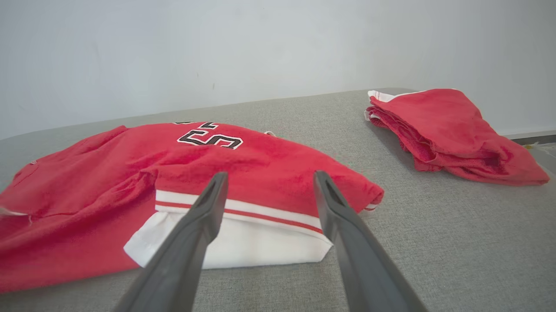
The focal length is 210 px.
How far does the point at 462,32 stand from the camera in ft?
1.734

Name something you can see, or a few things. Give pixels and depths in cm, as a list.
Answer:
- white striped sleeve (261, 242): 17.8 cm

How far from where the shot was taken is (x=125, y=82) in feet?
1.828

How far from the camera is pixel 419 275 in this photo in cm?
16.2

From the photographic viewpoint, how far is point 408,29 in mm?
522

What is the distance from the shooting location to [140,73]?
546 mm

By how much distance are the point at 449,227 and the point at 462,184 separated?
64mm

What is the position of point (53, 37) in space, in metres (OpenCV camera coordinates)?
(-0.550, -0.325, 0.481)

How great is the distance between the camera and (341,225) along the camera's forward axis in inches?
3.11

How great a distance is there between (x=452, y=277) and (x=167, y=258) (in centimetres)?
20.3

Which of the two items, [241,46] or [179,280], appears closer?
[179,280]

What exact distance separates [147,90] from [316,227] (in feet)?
2.030

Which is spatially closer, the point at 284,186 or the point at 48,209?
the point at 284,186

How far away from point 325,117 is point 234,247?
253 millimetres

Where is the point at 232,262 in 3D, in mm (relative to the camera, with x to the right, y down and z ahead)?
(-39, 76, 174)

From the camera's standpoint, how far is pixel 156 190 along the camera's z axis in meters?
0.184

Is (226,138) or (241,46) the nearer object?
(226,138)

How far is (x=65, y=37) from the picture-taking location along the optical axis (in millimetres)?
483
